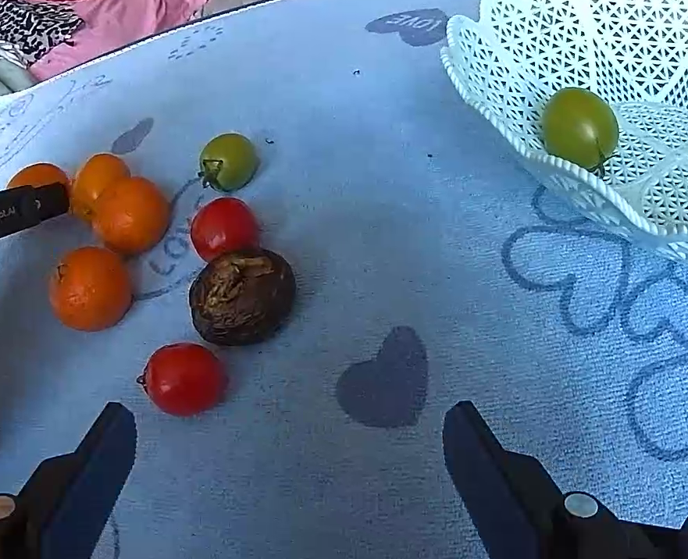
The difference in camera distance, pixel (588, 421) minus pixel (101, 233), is -2.9 in.
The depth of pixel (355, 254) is 7.6 in.
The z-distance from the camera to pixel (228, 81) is 12.4 in.
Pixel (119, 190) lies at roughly 8.1 in from the camera.
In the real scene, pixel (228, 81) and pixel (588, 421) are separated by 12.0 in, point to point.
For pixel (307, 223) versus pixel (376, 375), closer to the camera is pixel (376, 375).
